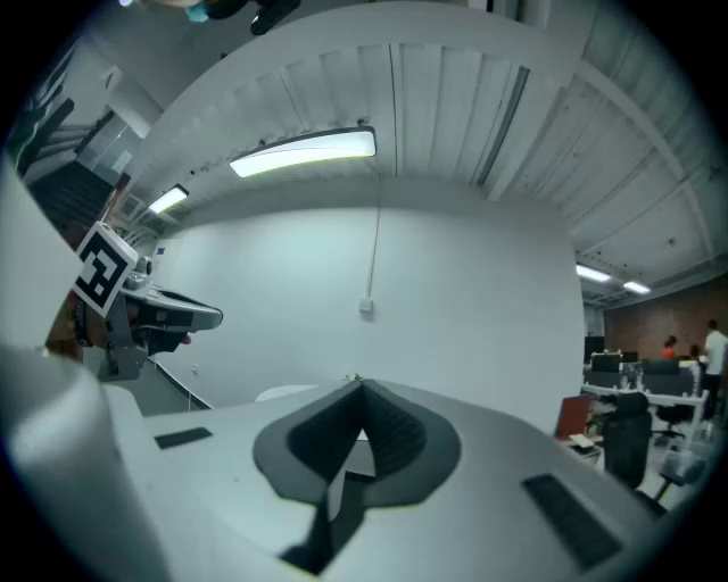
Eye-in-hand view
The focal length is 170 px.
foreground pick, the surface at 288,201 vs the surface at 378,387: surface at 378,387
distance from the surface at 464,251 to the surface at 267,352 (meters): 1.73
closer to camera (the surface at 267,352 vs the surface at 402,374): surface at 402,374
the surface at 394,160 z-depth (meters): 1.30
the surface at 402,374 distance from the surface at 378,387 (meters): 1.10
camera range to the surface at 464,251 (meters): 1.20
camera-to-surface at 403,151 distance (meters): 1.21
